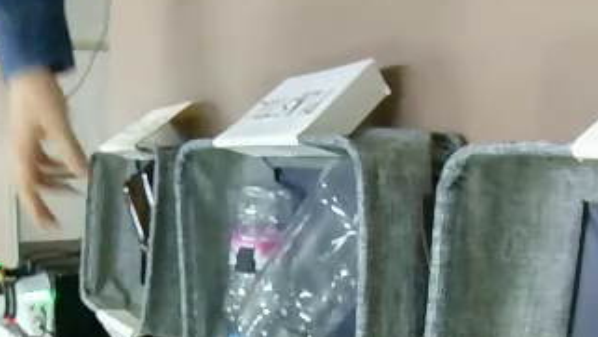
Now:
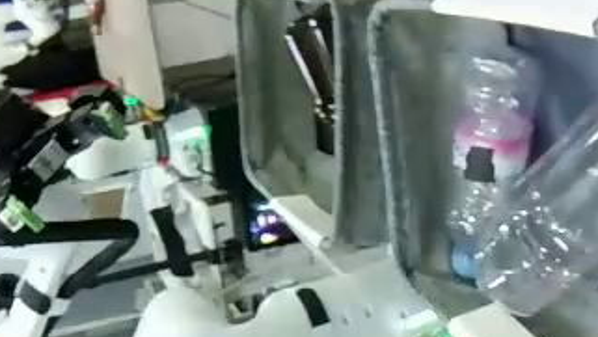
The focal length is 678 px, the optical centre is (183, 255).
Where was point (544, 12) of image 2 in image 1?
[278, 137]
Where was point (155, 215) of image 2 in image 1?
out of view
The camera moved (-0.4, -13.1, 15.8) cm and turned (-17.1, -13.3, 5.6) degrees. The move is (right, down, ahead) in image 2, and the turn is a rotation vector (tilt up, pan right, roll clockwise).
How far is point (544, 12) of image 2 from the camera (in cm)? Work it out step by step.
Match in image 1: (278, 137)
Lens distortion: too large to triangulate
Depth by eye ≈ 26.3 cm
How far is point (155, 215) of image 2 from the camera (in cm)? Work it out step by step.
Match in image 1: out of view, so can't triangulate
Depth by eye ≈ 208.6 cm
